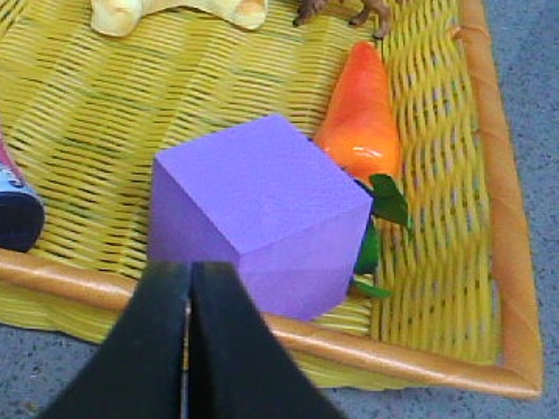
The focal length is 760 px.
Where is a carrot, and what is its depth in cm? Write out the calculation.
Pixel: (357, 133)
Endpoints: (323, 122), (392, 109)
Size in pixels = √((392 − 323)² + (122 − 109)²) = 70 px
Physical size ≈ 3.5 cm
Depth = focal length × physical size ÷ size in pixels = 760 × 3.5 ÷ 70 = 38.0 cm
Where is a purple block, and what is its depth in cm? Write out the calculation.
Pixel: (249, 195)
Endpoints: (154, 160), (357, 252)
Size in pixels = √((357 − 154)² + (252 − 160)²) = 223 px
Physical size ≈ 8.5 cm
Depth = focal length × physical size ÷ size in pixels = 760 × 8.5 ÷ 223 = 29.0 cm
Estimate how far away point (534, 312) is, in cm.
25.3
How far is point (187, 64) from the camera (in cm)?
44.1
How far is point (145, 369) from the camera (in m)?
0.082
